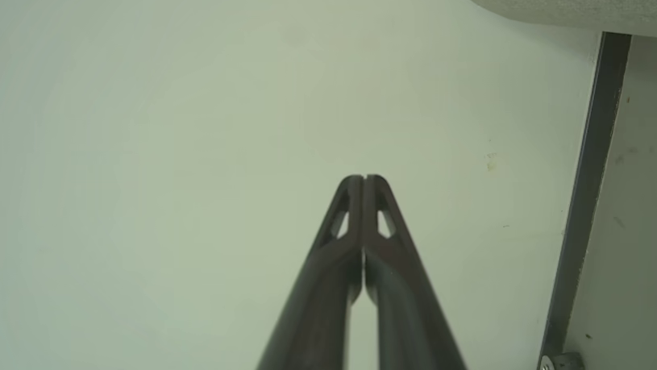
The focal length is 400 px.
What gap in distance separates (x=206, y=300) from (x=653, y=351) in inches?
30.39

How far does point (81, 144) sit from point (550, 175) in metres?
0.753

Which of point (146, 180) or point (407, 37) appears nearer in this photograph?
point (407, 37)

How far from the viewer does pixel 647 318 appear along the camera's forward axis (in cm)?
59.8

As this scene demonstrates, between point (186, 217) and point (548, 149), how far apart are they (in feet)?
2.030

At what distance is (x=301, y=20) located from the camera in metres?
0.542

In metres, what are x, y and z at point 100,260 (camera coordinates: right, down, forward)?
(-0.366, 0.122, 0.687)

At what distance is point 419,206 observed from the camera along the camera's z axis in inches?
26.91

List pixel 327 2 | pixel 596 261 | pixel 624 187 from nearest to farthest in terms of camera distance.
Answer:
pixel 327 2, pixel 624 187, pixel 596 261

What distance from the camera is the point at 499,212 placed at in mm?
700

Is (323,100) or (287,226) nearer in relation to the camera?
(323,100)

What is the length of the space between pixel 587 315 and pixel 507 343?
0.183 m

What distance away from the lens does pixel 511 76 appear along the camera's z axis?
23.16 inches

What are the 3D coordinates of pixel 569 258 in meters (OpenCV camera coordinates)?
(0.491, 0.151, 0.755)

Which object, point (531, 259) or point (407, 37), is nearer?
point (407, 37)

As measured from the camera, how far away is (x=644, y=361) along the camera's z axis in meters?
0.612

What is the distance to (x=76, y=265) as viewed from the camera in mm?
688

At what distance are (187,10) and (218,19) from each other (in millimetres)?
39

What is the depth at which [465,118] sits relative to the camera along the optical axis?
2.019ft

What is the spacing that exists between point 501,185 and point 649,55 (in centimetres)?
30.5

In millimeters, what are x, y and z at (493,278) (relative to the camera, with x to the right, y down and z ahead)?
(332, 189, 768)

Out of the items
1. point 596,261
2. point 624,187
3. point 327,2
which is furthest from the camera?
point 596,261

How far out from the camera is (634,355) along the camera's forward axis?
2.078 feet
